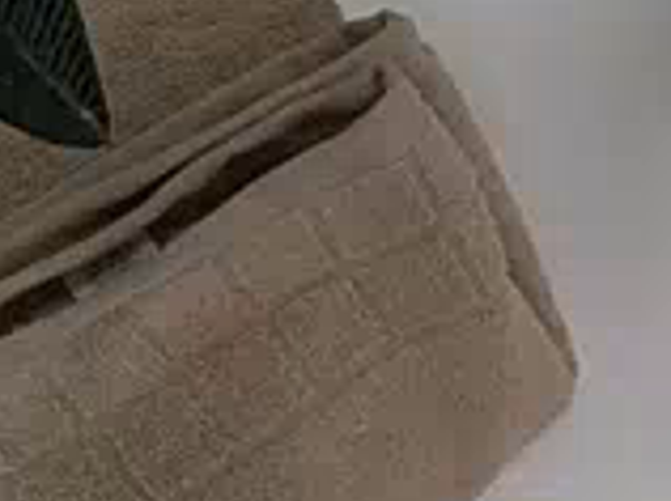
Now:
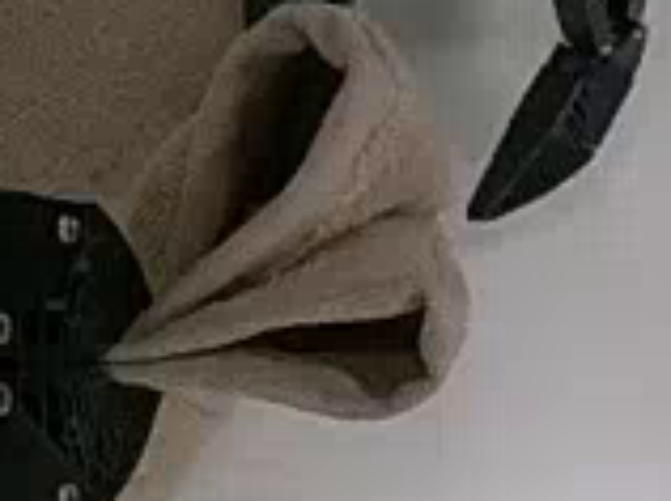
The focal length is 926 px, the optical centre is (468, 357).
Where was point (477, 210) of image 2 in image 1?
out of view
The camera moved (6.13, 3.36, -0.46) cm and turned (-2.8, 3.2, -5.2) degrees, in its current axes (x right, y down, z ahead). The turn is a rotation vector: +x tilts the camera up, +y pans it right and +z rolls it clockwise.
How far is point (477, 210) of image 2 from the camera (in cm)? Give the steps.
Same point in image 1: out of view, so can't triangulate
Depth ≈ 37.5 cm
